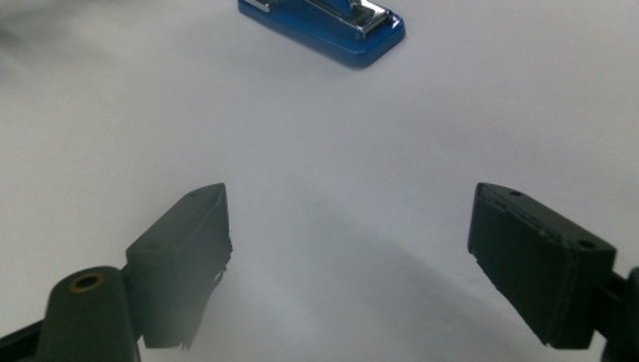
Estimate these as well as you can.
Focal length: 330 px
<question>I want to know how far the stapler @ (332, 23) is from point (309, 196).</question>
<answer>0.117 meters</answer>
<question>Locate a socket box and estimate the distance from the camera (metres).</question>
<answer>no socket box visible</answer>
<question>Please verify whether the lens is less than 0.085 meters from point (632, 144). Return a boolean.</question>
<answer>false</answer>
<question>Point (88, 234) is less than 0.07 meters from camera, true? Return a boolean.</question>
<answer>false</answer>
